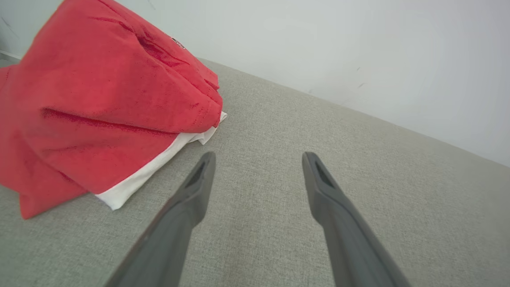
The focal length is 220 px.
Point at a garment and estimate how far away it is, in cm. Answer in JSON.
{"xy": [87, 111], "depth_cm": 13.3}
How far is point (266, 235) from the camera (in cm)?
18.5
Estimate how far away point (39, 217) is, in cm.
15.6
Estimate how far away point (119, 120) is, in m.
0.151
